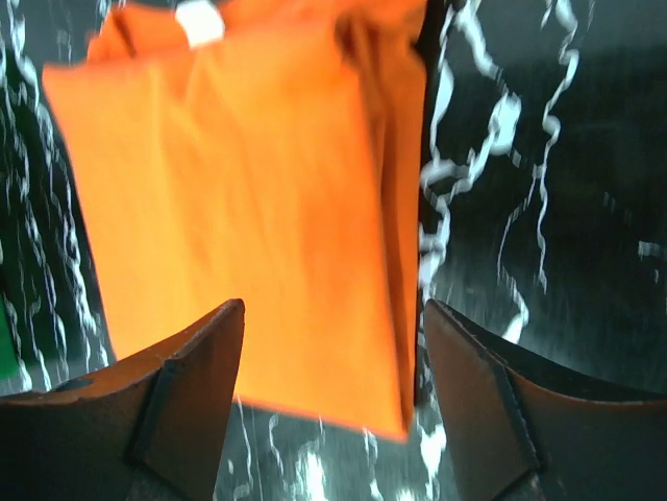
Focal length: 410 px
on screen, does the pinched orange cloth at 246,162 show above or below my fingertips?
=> above
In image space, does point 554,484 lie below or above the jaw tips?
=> below
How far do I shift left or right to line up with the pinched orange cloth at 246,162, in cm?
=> left 4.2cm
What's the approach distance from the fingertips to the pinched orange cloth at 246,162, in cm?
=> 7.9cm
